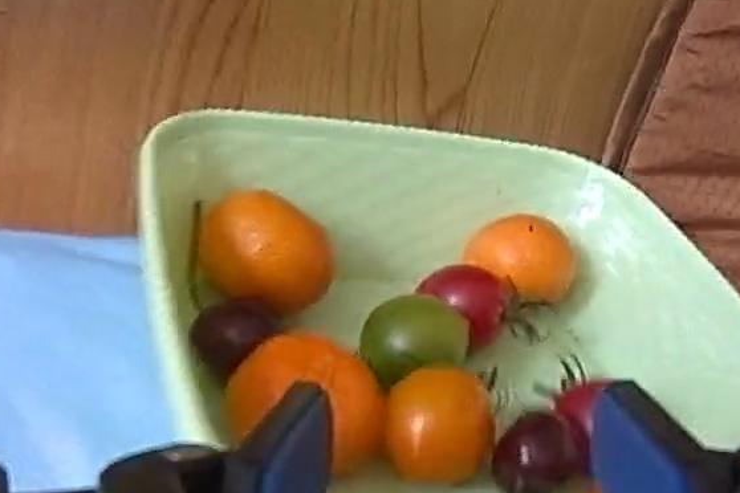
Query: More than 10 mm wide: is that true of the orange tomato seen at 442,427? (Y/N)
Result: Y.
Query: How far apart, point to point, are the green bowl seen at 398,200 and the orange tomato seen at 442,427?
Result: 10.4 cm.
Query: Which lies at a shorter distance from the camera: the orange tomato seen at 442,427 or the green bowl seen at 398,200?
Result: The orange tomato.
